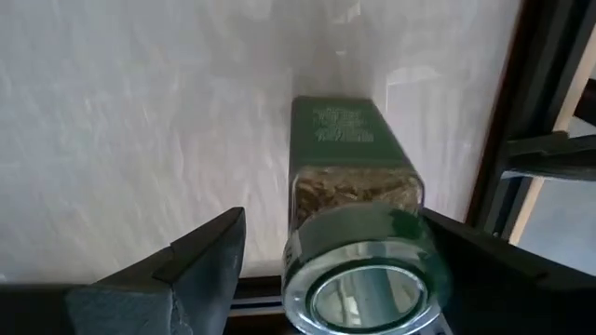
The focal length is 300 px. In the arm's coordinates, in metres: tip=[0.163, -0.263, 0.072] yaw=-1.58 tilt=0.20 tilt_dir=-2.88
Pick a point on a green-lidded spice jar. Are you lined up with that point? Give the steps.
Green-lidded spice jar: at (367, 287)
Where the gripper would land: (328, 220)
Gap right in the image ≈ 0.003 m
Gap up in the image ≈ 0.013 m (measured parallel to the ground, though from here the point appears below the landing spot)
Image right, in the arm's axes = (cos(yaw), sin(yaw)) = (cos(-1.58), sin(-1.58)) = (-0.009, -1.000)
Image up, in the arm's axes = (-sin(yaw), cos(yaw)) = (1.000, -0.009)
Move = gap right * image right + gap up * image up = 0.003 * (-0.009, -1.000) + 0.013 * (1.000, -0.009) = (0.013, -0.003) m
New position = tip + move = (0.163, -0.263) + (0.013, -0.003) = (0.176, -0.266) m
Distance to move = sqrt(0.013^2 + (-0.003)^2) = 0.013 m
Lined up (within 0.02 m)? 0.013 < 0.02, so yes
